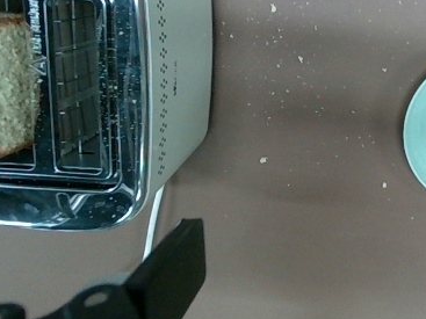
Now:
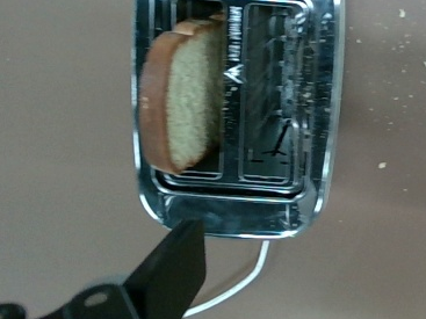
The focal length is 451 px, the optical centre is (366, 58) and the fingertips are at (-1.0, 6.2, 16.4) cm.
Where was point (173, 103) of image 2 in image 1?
out of view
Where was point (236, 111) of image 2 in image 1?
[44, 103]
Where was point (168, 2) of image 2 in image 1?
out of view
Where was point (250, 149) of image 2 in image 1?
[71, 140]
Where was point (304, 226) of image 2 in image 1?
[126, 217]
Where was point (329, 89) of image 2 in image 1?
[135, 81]
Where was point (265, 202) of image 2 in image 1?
[82, 193]
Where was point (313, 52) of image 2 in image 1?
[115, 45]
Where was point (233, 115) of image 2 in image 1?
[42, 107]
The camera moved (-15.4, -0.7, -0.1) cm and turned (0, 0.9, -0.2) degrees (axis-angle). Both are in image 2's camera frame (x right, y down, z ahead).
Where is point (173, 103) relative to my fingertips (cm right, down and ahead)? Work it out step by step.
In image 1: out of view, so can't triangulate
Depth by eye: about 29.8 cm
Right of the camera = (x - centre x) * depth / focal length = (173 - 366) * 29.8 / 451 = -12.8 cm
Down from the camera = (y - centre y) * depth / focal length = (103 - 58) * 29.8 / 451 = 3.0 cm
Offset = (right, down, depth) - fingertips = (-12.8, 3.0, 29.8) - (-1.0, 6.2, 16.4) = (-11.8, -3.2, 13.4) cm
Between the fingers? no
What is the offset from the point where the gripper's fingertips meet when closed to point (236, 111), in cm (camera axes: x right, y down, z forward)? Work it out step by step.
In image 1: (44, 103)
Lens distortion: small
Corrected for the turn = (44, 103) rotated by (0, -0.9, 0.2) degrees = (33, 102)
Disparity in x = 33 - 236 = -203 px
Pixels from centre = 33 - 366 = -333 px
Depth = (focal length * move right - pixels from centre * move ahead) / disparity = (451 * (-15.4) - (-333) * (-0.1)) / (-203) = (-6945.4 - 33.3) / (-203) = -6978.7 / (-203) = 34.4 cm
Right of the camera = (x - centre x) * depth / focal length = (236 - 366) * 34.4 / 451 = -9.9 cm
Down from the camera = (y - centre y) * depth / focal length = (111 - 58) * 34.4 / 451 = 4.0 cm
Offset = (right, down, depth) - fingertips = (-9.9, 4.0, 34.4) - (-1.0, 6.2, 16.4) = (-8.9, -2.2, 18.0) cm
Between the fingers? no
